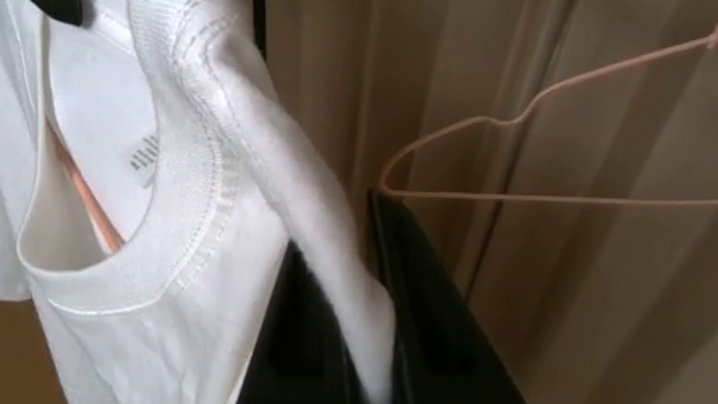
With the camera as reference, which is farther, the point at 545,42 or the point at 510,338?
the point at 510,338

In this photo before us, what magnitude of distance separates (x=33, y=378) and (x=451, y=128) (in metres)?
1.144

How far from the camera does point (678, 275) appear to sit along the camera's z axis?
0.856m

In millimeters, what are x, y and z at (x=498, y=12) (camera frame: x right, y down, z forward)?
(231, -314, 903)

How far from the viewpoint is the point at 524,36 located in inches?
34.78

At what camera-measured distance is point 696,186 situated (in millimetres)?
782

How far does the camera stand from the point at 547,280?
3.501ft

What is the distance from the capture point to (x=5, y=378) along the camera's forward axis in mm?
1168

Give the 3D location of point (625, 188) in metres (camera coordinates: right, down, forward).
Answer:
(0.421, -0.020, 0.861)

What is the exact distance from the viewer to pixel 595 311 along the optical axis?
39.57 inches

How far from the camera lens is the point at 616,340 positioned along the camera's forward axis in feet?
3.284

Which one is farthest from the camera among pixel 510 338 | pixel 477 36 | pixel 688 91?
pixel 510 338

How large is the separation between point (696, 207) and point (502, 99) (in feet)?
1.143

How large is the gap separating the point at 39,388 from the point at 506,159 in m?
1.186

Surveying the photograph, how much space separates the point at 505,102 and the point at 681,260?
1.248 feet

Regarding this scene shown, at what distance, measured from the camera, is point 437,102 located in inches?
42.77

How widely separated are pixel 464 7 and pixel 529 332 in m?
0.696

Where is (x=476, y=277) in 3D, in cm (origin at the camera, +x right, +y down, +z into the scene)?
(26.9, 17.6, 121.6)

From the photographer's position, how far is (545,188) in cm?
97.3

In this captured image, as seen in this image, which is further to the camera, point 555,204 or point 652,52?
point 555,204

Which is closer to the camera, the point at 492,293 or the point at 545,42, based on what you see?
the point at 545,42

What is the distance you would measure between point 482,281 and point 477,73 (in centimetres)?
47.9

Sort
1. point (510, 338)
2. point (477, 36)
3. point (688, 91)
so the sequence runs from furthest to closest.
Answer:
point (510, 338) > point (477, 36) > point (688, 91)
